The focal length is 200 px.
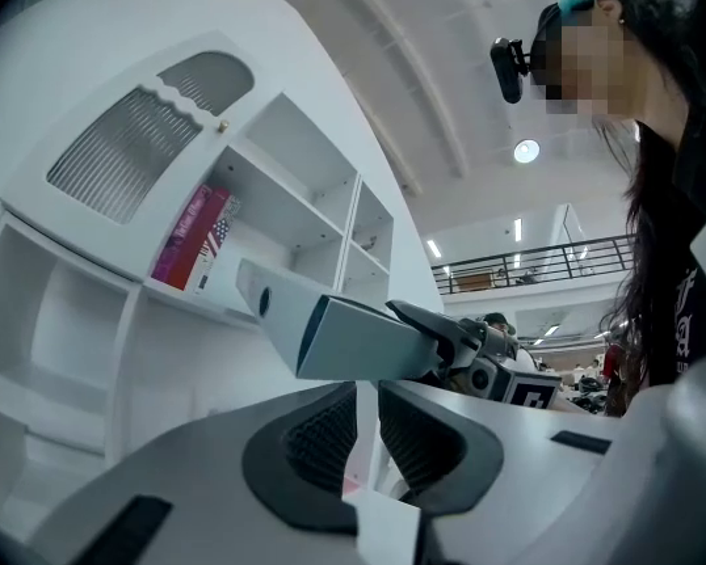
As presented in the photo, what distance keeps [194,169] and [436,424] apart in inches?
18.44

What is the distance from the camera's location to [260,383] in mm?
569

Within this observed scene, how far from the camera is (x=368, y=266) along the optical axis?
773 mm

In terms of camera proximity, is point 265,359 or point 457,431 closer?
point 457,431

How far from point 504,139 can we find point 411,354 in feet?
19.127

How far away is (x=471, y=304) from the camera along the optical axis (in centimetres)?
365.5

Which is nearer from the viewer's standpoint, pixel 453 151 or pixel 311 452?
pixel 311 452

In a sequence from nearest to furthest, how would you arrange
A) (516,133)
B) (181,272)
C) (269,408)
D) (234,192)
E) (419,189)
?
(269,408), (181,272), (234,192), (516,133), (419,189)

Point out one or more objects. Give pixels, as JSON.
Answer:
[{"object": "folder", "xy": [332, 334]}]

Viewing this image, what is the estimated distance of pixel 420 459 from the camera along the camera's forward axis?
68 millimetres

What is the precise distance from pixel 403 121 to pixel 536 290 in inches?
178.49

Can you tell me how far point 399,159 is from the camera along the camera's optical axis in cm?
442.1

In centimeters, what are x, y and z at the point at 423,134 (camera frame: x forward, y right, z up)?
(385.9, 159.7, 348.5)

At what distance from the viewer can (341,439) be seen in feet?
0.287

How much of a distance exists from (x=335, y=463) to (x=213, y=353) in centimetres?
56.4

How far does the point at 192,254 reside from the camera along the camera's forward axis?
0.341m

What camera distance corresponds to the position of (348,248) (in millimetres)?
624

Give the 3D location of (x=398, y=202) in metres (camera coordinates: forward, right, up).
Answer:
(1.724, 0.411, 0.739)
